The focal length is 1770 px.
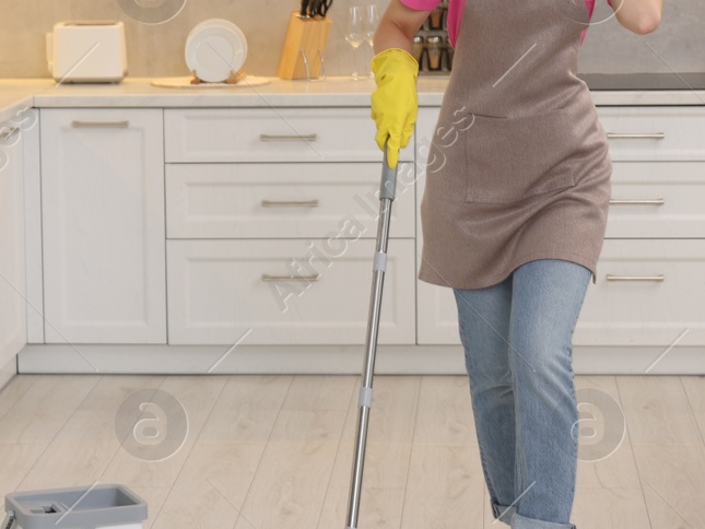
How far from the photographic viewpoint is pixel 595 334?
4.93 m

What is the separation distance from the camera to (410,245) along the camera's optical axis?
16.1ft

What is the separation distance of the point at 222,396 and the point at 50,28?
4.44 ft

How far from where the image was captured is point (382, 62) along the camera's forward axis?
122 inches

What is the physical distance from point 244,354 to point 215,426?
0.51 meters

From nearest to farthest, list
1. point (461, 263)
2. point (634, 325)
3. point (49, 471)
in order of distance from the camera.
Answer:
point (461, 263) → point (49, 471) → point (634, 325)

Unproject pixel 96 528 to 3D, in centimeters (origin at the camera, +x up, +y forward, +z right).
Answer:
(-40, 273, -39)

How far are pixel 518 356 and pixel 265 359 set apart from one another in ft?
7.00

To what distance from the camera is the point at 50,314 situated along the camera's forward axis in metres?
4.99

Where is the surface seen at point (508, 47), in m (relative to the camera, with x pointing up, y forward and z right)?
(0.37, 2.99, 0.27)

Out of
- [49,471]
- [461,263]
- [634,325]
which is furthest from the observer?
[634,325]

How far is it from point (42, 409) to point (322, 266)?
85 centimetres

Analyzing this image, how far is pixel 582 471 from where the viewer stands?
4142 millimetres

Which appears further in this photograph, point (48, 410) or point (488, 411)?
point (48, 410)

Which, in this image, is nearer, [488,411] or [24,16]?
[488,411]

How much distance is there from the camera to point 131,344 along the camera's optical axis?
504 cm

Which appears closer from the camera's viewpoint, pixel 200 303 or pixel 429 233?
pixel 429 233

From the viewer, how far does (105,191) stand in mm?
4917

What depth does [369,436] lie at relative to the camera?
14.7ft

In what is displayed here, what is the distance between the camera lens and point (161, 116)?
4870mm

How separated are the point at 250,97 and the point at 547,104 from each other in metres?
1.96

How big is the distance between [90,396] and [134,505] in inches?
84.1

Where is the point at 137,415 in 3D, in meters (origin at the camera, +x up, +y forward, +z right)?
(-0.40, 4.71, -0.57)
